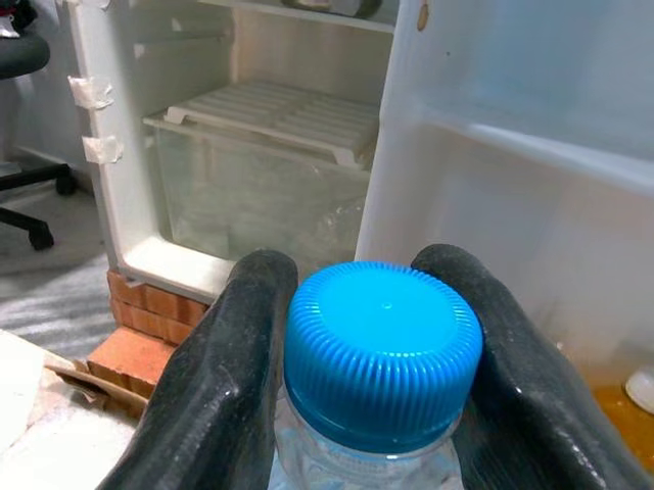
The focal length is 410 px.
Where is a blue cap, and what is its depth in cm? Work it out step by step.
Position in the image: (382, 351)
Edges: (285, 342), (474, 373)
Apparent size = sqrt((474 - 285)^2 + (373 - 342)^2) = 192 px
True size ≈ 3.0 cm
Distance = focal length * true size / apparent size = 410 * 3.0 / 192 = 6.4 cm
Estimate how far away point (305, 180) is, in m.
0.61
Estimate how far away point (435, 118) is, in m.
0.29
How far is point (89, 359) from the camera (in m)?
0.77
